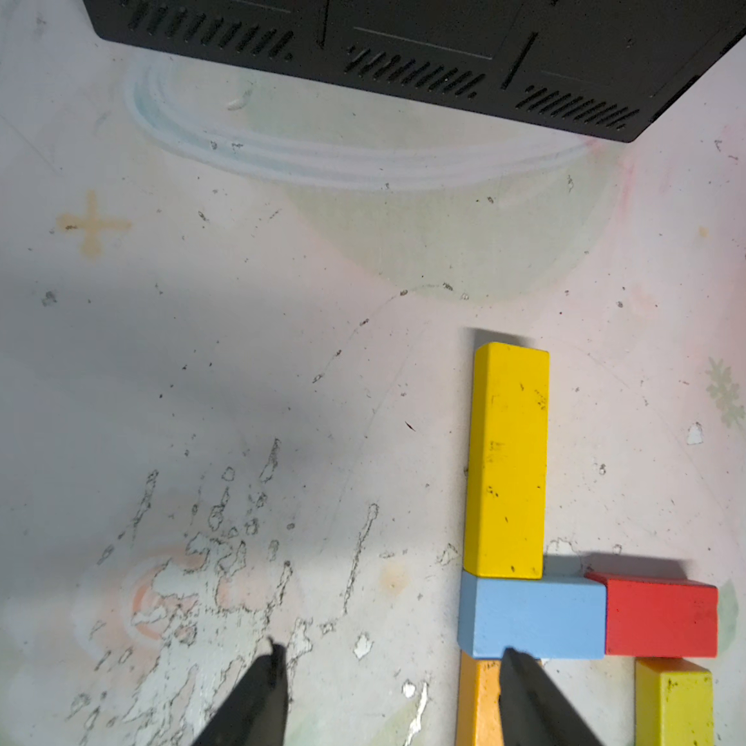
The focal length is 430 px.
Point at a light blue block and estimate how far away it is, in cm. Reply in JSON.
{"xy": [544, 618], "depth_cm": 17.5}
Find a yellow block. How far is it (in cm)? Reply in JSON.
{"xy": [506, 495], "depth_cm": 17.7}
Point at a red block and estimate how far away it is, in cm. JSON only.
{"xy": [660, 613], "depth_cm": 18.9}
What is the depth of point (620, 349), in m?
0.215
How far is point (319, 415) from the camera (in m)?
0.175
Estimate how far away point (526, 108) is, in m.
0.203
